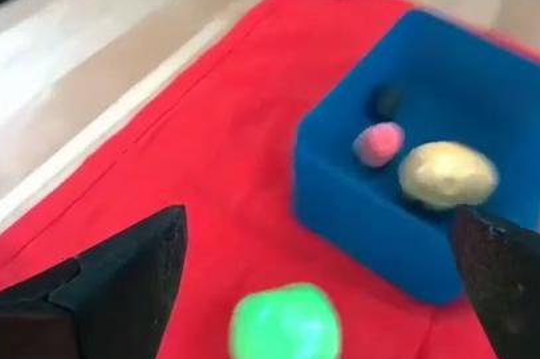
Query: How far in front of the end effector tip, along its axis, is the green round fruit at [285, 333]? Roughly is fine.
Result: 0.05 metres
Query: Should the hand be moved left or right to match up with the tan potato at [447, 172]?
Result: right
